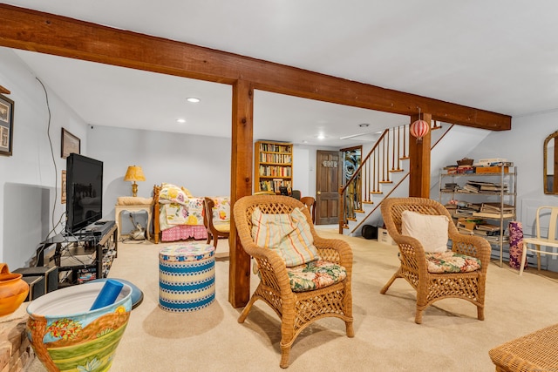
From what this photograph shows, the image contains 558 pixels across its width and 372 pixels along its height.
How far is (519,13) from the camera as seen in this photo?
6.00 feet

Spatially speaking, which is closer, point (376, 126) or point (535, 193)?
point (535, 193)

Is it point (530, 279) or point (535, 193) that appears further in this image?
point (535, 193)

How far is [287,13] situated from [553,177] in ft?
14.2

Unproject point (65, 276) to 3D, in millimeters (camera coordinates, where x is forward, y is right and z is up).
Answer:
(3061, -2179, -927)

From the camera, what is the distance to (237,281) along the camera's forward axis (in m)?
2.54

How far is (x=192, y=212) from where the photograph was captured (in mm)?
5316

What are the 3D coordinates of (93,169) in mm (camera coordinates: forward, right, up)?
(3508, -2171, 194)

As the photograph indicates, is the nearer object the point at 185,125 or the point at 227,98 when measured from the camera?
the point at 227,98

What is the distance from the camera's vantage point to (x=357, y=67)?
2734mm

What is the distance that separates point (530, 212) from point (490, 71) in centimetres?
266

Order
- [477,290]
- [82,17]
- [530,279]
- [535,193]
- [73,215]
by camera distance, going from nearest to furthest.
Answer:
[82,17], [477,290], [73,215], [530,279], [535,193]

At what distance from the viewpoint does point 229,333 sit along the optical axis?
2092 mm

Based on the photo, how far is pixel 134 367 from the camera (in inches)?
66.9

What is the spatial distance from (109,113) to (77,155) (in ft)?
6.63

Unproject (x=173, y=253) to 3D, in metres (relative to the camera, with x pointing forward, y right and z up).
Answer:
(2.42, -0.85, -0.55)

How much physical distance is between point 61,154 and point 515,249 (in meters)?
5.99

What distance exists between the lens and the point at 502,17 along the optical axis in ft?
6.18

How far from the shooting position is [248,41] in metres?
2.26

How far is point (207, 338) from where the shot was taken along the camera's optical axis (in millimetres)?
2021

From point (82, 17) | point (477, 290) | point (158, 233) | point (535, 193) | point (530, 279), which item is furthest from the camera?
point (158, 233)

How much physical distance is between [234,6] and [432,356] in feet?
8.06

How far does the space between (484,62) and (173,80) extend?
9.53 feet
